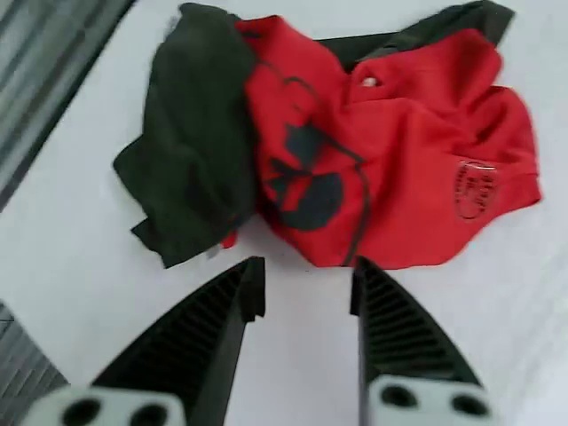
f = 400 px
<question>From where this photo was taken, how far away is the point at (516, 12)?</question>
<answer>It's roughly 25.0 cm from the lens.</answer>
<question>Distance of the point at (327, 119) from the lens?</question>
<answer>About 19.9 cm.</answer>
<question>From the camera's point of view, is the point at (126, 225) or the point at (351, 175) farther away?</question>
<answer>That would be the point at (126, 225).</answer>
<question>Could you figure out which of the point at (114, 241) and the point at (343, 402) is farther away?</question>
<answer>The point at (114, 241).</answer>
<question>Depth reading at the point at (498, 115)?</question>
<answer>The camera is 21.7 cm from the point at (498, 115).</answer>
